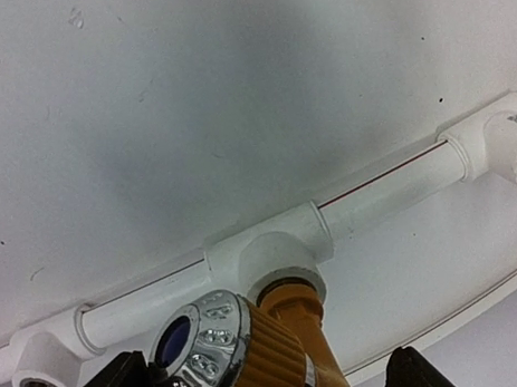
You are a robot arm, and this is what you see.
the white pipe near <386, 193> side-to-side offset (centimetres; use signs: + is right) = 6
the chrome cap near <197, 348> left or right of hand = left
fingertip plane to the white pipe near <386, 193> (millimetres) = 116
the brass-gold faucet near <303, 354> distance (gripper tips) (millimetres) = 9
